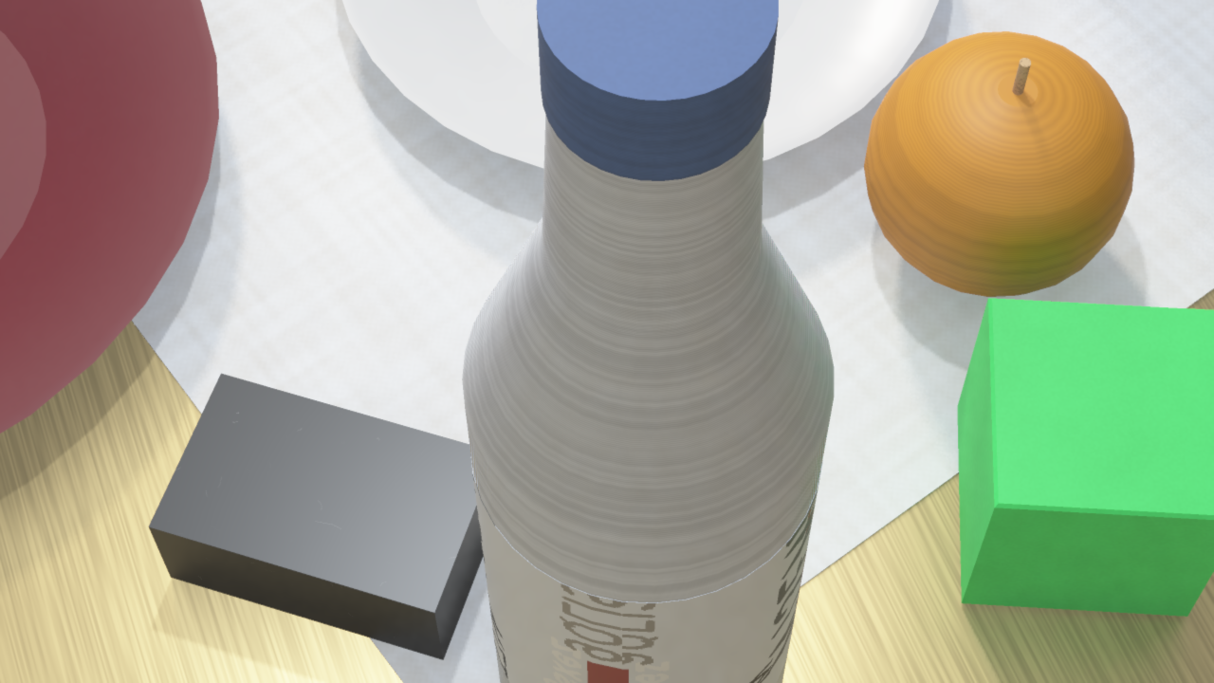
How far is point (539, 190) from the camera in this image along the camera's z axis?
1.739ft

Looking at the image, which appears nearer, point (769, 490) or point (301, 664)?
point (769, 490)

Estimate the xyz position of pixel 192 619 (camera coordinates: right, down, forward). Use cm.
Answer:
(-9.2, 6.2, 47.3)

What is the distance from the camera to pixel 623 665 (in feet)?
1.226

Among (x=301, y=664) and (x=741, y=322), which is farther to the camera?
(x=301, y=664)

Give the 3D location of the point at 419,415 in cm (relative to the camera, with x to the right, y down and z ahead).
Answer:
(-4.4, 1.7, 49.8)

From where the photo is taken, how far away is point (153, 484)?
1.608 ft

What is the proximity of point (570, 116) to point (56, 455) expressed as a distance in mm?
263

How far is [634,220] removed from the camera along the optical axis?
0.281 metres

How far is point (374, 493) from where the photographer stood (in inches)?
18.06

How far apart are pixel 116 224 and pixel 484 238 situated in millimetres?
88

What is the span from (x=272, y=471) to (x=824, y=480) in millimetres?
125

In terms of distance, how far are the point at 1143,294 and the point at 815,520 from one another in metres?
0.101

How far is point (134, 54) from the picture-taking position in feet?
1.758

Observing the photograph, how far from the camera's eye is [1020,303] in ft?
1.492

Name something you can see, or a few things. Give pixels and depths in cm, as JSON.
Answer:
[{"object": "bottle", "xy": [648, 365], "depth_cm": 30.7}]

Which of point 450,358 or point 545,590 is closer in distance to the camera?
point 545,590

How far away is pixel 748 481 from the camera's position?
1.074 ft
